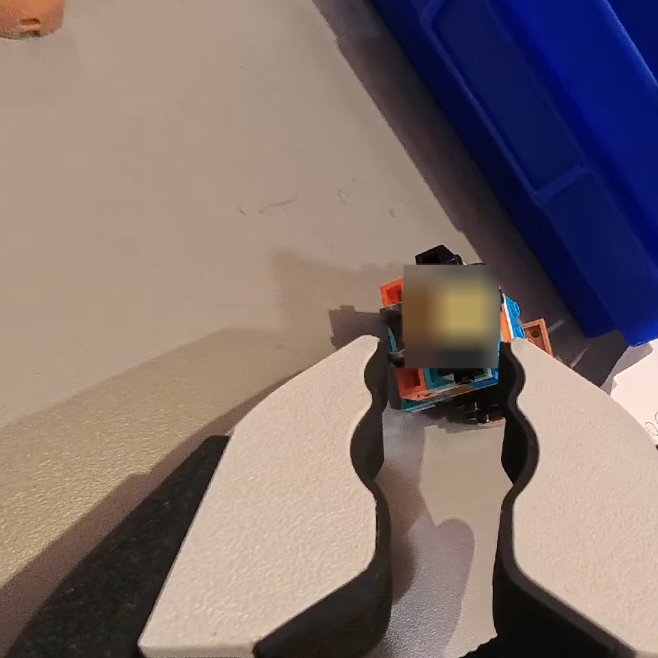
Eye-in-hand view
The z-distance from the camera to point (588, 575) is 6 cm.
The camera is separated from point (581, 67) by 16 cm.
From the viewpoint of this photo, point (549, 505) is 7 cm away.
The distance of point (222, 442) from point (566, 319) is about 17 cm.
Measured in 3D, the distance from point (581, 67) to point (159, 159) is 13 cm.
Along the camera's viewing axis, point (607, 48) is 15 cm out.
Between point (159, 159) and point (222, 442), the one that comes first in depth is point (222, 442).
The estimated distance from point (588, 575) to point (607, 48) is 15 cm.
